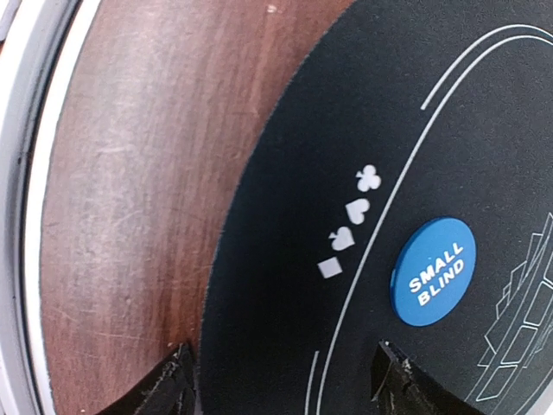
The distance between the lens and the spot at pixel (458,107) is 101 mm.
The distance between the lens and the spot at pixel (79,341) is 81 mm.
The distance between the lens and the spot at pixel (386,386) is 80 mm.
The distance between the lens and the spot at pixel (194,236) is 86 mm.
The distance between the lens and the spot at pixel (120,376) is 87 mm.
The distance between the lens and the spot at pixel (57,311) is 78 mm.
